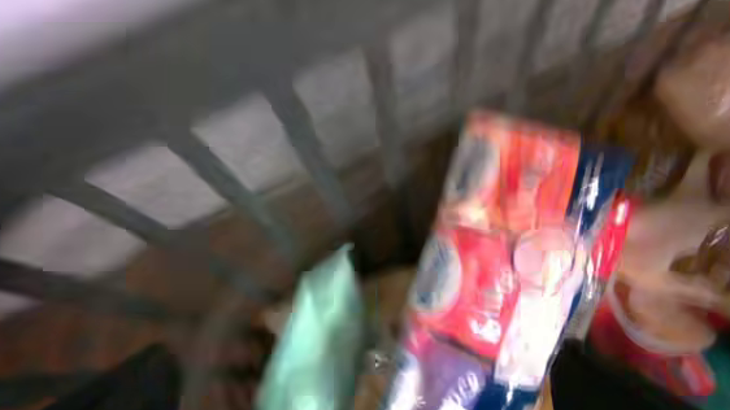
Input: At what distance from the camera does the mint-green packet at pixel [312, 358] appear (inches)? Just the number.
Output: 10.3
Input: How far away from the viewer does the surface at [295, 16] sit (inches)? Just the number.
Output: 5.2
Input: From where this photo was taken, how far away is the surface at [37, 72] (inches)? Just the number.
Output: 4.5
